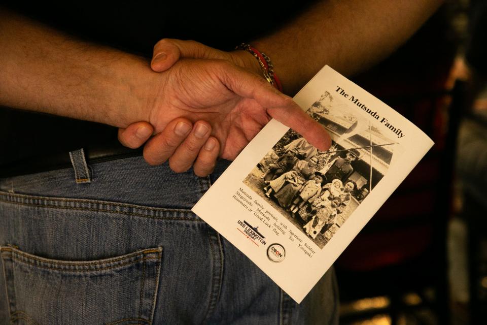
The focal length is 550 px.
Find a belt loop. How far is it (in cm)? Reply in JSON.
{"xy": [80, 166], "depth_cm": 56.4}
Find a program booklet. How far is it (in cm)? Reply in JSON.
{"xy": [312, 184], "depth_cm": 57.7}
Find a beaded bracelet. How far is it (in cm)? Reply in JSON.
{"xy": [263, 65], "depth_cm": 61.9}
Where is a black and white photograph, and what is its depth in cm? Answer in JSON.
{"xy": [325, 172], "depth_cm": 57.8}
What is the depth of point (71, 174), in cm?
56.9
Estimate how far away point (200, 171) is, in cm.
58.4
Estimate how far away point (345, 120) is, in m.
0.593
